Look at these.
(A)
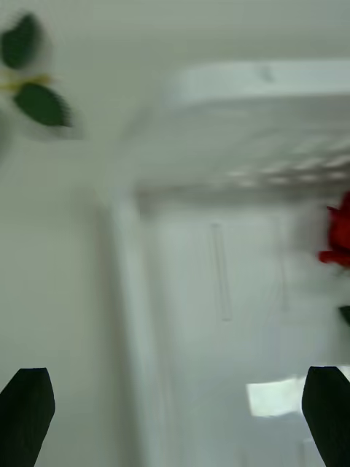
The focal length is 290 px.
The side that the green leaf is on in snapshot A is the left.
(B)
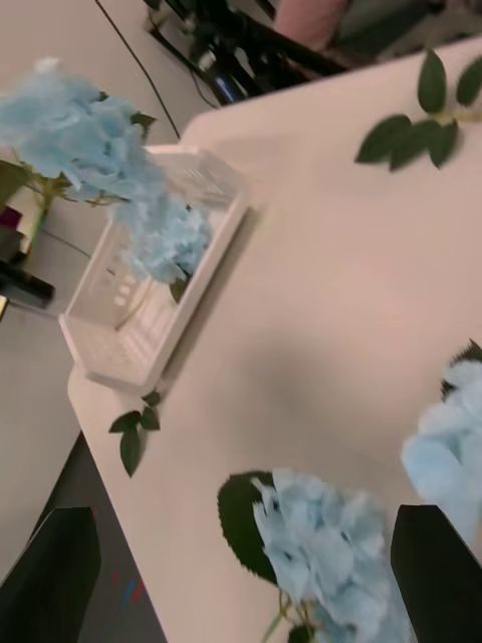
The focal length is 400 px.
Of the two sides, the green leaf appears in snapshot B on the right.
